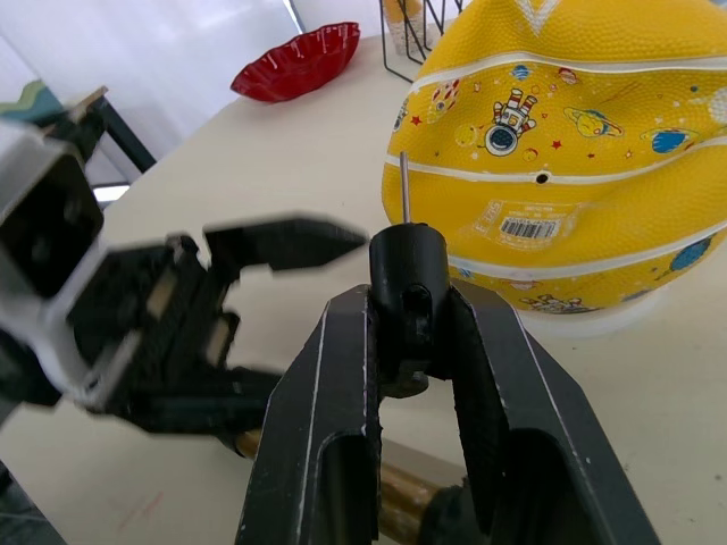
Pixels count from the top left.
The z-distance from the camera to the spot at pixel 374,527 is 6.5 cm.
Of the two, the spot at pixel 504,153 and the spot at pixel 612,261, the one nearest the camera is the spot at pixel 612,261.
Of the spot at pixel 650,111 and the spot at pixel 483,111, the one nearer the lens is the spot at pixel 650,111.
The spot at pixel 302,94 lies at roughly 70.3 cm from the camera.
Relative to the camera, the spot at pixel 454,206 sits at a depth of 23.6 cm.
The straight-line distance between the spot at pixel 302,94 and the spot at pixel 650,111 is 59.3 cm.
